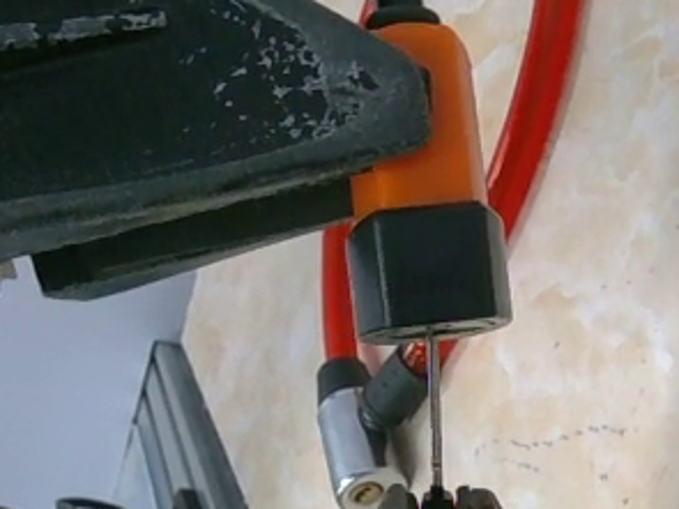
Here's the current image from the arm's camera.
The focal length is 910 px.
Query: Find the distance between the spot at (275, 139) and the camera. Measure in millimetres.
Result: 121 millimetres
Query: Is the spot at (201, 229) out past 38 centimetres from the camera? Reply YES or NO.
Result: NO
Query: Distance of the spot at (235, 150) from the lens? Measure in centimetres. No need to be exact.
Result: 12 centimetres
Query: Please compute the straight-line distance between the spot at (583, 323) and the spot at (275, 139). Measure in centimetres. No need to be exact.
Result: 13 centimetres
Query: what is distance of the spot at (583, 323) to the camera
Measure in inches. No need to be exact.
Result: 9 inches
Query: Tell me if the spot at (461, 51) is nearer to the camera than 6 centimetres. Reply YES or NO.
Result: NO
